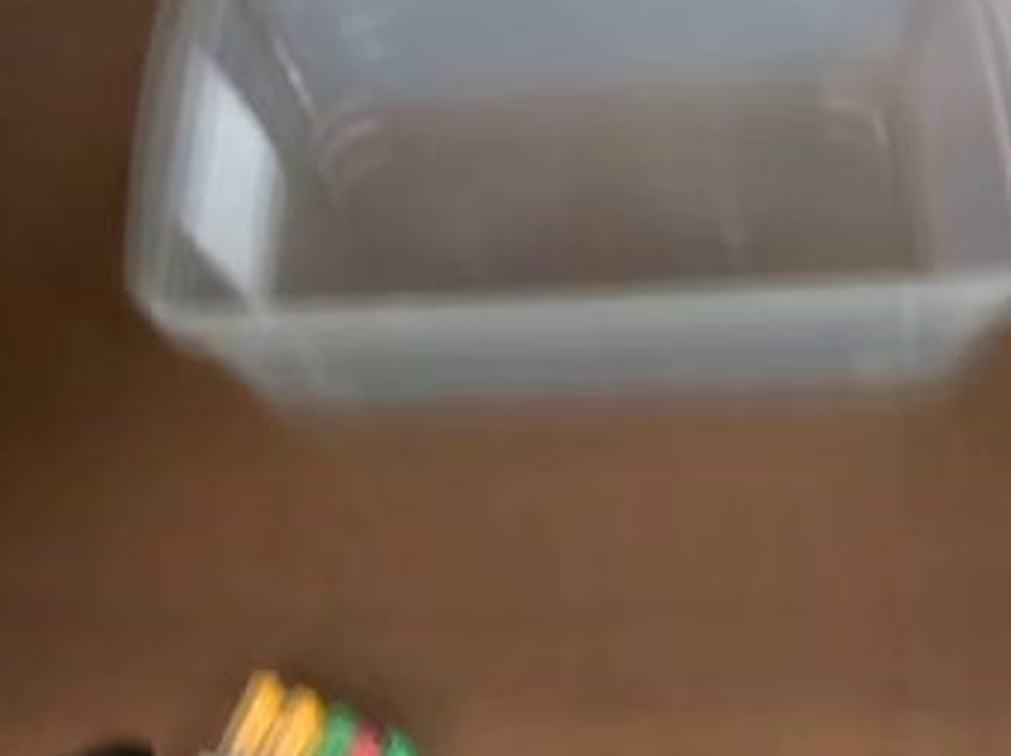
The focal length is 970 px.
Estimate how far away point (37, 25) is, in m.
0.51
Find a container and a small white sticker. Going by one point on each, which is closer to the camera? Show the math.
Container: pixel (582, 158), depth ≈ 46.1 cm
Small white sticker: pixel (232, 176), depth ≈ 39.3 cm
Comparison: 39.3 < 46.1
Answer: small white sticker
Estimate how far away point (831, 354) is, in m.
0.38
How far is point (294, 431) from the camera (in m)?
0.42
